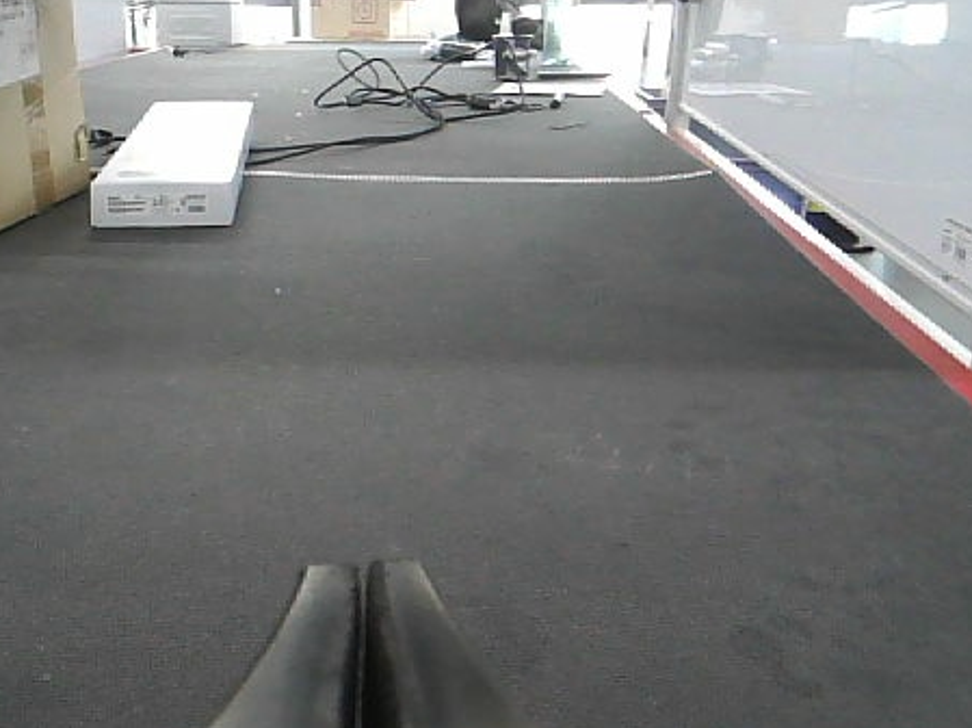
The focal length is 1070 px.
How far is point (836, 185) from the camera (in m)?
1.032
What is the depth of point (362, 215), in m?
1.137
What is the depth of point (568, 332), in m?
0.784
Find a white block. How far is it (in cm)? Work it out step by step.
Position in the image: (176, 172)
Opposite edges: (107, 164), (243, 164)
Apparent span = 243 − 107 = 136 px
Physical span ≈ 14.4 cm
Distance from the camera = focal length × physical span ÷ apparent span = 1070 × 14.4 ÷ 136 = 113.3 cm
